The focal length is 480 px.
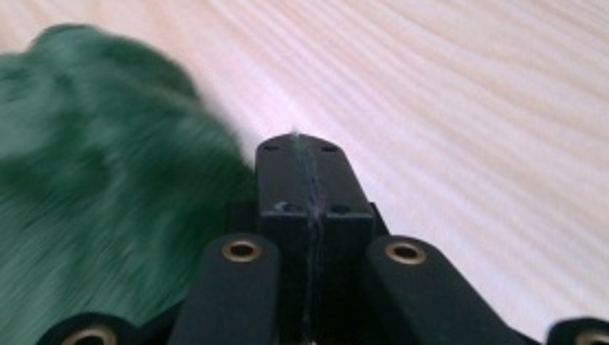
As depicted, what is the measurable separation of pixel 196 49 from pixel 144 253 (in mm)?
147

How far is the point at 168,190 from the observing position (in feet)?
0.35

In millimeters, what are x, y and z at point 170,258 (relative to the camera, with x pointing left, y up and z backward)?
(28, -18, -99)

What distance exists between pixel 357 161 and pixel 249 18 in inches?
3.75

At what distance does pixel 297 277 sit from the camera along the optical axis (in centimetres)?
8.0

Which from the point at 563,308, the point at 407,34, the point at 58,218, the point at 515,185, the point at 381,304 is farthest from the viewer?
the point at 407,34

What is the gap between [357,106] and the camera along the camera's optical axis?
0.671 feet

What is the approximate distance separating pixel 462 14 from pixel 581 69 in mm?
55

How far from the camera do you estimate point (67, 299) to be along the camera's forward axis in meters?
0.09

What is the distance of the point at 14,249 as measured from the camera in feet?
0.32

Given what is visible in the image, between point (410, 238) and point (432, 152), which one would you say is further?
point (432, 152)

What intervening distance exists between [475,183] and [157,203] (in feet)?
0.41

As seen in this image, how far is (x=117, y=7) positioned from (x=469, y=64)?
17.7 centimetres

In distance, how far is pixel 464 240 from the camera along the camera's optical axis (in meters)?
0.18

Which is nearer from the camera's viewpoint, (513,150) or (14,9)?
(513,150)

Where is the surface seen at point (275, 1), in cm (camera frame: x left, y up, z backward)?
(1.5, 8.7, -23.8)

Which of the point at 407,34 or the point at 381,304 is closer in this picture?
the point at 381,304

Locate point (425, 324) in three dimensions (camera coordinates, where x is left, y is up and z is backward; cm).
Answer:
(-1.4, -1.7, -5.9)

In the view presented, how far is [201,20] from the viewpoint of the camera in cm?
23.3

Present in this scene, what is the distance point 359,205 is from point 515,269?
112 mm

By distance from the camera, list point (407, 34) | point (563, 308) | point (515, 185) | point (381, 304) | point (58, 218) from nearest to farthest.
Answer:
point (381, 304) → point (58, 218) → point (563, 308) → point (515, 185) → point (407, 34)

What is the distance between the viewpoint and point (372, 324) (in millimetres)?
74

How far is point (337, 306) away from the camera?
8.1 cm
